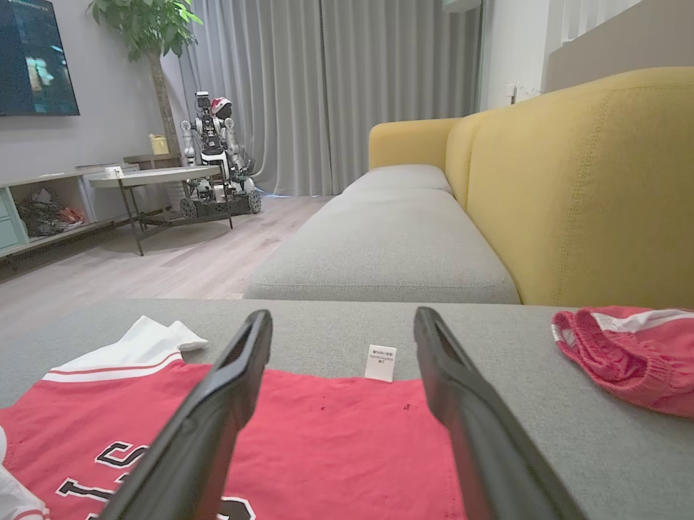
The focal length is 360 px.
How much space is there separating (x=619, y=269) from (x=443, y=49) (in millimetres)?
3281

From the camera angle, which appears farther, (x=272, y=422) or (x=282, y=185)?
(x=282, y=185)

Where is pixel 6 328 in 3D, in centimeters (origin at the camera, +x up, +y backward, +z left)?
(-27.9, -136.5, 137.1)

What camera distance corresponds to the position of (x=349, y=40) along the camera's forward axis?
3278 millimetres

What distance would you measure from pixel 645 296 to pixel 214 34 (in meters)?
4.05

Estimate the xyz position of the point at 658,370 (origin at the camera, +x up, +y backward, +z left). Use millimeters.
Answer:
(-83, -266, -232)

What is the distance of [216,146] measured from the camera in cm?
278.0

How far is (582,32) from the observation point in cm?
146.0

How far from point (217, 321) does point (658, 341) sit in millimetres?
488

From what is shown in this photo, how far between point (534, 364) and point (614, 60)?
3.428 feet

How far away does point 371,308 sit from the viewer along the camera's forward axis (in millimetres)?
495

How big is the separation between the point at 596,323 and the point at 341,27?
3.65 meters

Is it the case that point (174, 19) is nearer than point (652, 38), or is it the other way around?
point (652, 38)

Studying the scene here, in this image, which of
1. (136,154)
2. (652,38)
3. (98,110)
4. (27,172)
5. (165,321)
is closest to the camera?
(165,321)

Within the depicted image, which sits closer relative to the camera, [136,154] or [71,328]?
[71,328]

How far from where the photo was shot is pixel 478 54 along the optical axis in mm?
3156

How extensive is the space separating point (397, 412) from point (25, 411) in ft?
1.15

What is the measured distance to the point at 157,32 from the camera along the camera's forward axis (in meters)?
2.91

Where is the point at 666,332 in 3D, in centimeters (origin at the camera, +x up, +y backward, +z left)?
(-6.8, -33.4, -29.7)

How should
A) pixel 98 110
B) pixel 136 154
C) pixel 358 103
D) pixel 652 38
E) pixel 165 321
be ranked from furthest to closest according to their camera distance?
1. pixel 358 103
2. pixel 136 154
3. pixel 98 110
4. pixel 652 38
5. pixel 165 321

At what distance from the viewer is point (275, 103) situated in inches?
139.99

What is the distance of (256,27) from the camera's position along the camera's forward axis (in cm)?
334.7

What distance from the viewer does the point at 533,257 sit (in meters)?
0.66
